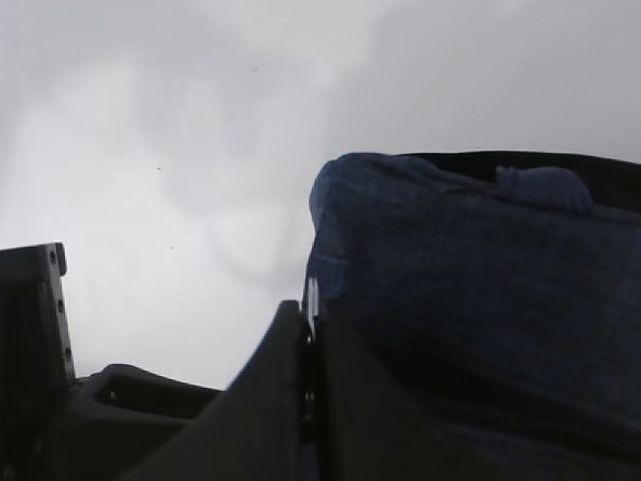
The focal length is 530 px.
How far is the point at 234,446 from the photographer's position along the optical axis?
0.067 metres

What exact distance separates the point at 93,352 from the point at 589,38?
0.429m

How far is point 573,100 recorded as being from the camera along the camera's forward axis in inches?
13.20

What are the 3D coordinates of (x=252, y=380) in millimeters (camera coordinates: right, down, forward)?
(-11, 22, 85)

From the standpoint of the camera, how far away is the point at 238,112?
1.336 feet

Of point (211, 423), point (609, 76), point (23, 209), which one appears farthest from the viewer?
point (23, 209)

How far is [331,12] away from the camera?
0.389 metres

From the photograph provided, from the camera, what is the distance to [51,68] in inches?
18.14

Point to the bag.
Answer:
(485, 280)

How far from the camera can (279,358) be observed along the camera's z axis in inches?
3.60

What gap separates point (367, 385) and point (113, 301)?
0.394 metres

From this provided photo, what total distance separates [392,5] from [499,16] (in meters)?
0.073

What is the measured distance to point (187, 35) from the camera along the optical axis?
42.3 centimetres

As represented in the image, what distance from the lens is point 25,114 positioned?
1.532 ft

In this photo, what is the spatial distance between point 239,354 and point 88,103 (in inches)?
9.78

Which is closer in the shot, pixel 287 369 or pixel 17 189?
pixel 287 369

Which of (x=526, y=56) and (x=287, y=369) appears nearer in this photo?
(x=287, y=369)

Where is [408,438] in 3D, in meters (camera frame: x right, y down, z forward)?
(0.011, 0.025, 0.070)
